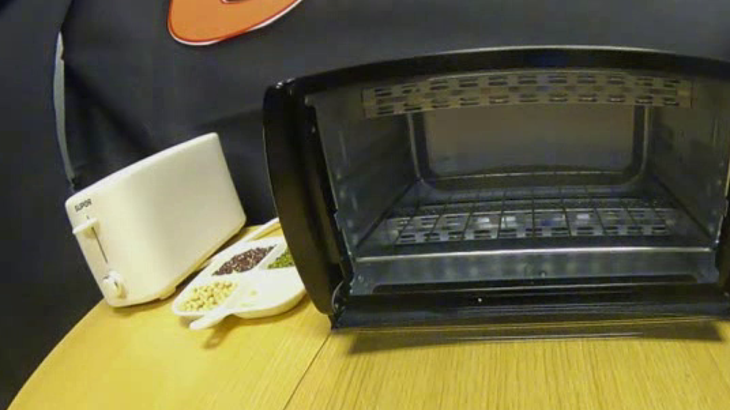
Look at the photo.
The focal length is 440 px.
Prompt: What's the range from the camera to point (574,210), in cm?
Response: 32.3 centimeters

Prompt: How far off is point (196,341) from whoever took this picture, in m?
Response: 0.353 meters

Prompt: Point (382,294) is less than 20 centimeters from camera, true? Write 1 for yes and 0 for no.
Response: 0

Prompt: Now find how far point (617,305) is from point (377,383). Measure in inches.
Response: 6.2 inches

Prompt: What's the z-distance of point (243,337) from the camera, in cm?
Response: 33.7 centimeters

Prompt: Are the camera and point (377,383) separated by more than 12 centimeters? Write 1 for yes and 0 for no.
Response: 1

